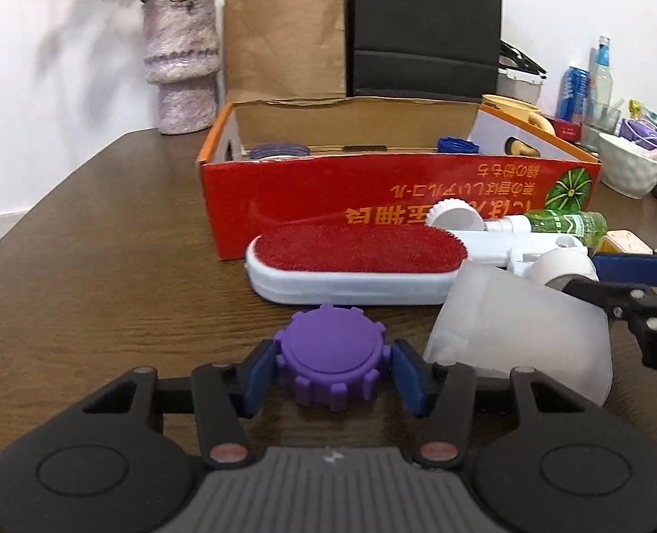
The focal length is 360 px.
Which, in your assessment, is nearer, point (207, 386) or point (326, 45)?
point (207, 386)

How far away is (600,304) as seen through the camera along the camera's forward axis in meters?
0.141

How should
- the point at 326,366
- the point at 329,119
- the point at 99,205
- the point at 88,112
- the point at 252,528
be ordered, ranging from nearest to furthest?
the point at 252,528 < the point at 326,366 < the point at 99,205 < the point at 329,119 < the point at 88,112

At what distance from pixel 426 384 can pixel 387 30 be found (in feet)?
1.808

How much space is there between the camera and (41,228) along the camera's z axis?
0.940ft

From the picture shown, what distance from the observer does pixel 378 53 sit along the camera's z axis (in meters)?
0.492

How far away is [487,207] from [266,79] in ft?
1.498

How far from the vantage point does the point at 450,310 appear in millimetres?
143

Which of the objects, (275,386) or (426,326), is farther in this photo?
(426,326)

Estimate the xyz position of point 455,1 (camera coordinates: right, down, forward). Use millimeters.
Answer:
(204, -428, 436)

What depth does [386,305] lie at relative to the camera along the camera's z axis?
198 mm

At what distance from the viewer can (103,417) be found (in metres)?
0.063

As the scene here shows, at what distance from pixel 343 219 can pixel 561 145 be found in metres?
0.250

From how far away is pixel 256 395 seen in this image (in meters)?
0.110

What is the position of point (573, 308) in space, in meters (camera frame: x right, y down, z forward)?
(0.115, 0.020, 0.140)

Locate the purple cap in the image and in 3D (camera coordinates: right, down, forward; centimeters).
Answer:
[331,360], at (0.1, 3.8, 14.1)

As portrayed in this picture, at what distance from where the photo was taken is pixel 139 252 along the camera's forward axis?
0.251 m

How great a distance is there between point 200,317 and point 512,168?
0.235 meters
